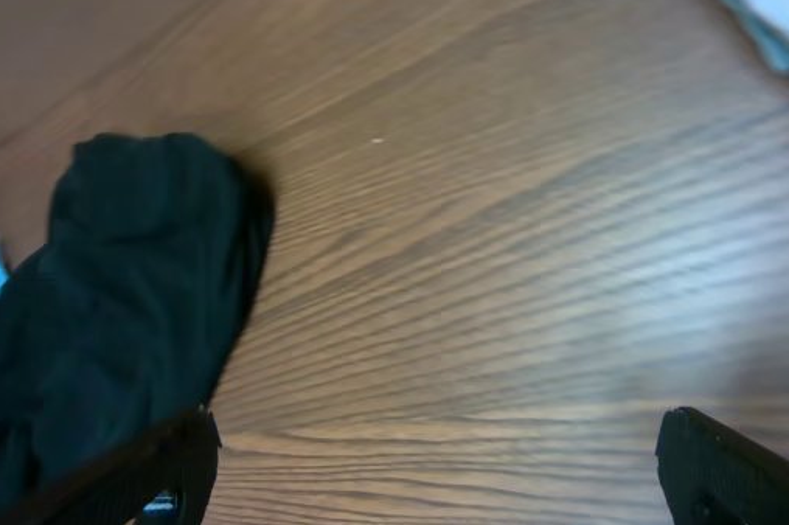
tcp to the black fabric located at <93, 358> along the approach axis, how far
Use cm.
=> Roughly 26.3 centimetres.
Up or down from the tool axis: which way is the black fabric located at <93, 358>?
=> It's down.
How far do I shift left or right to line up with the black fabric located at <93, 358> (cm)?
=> It comes to 28.4 centimetres left.
